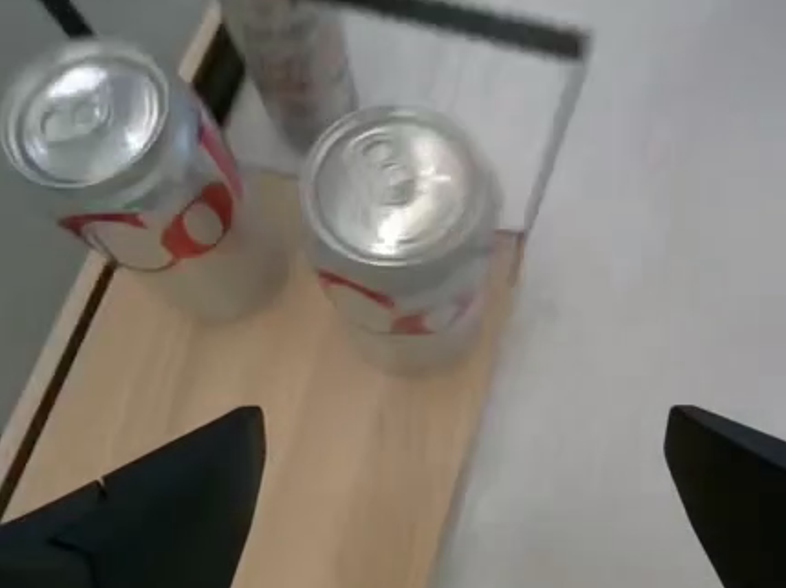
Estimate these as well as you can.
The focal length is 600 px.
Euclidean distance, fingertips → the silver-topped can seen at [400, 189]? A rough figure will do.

around 0.08 metres

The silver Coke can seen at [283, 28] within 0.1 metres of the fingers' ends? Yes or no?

no

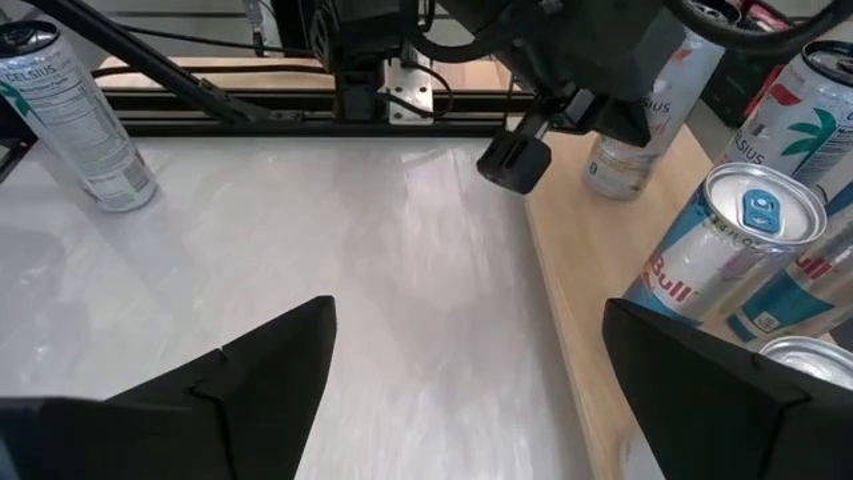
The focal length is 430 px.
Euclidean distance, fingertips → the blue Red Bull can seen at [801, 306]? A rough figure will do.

around 0.26 metres

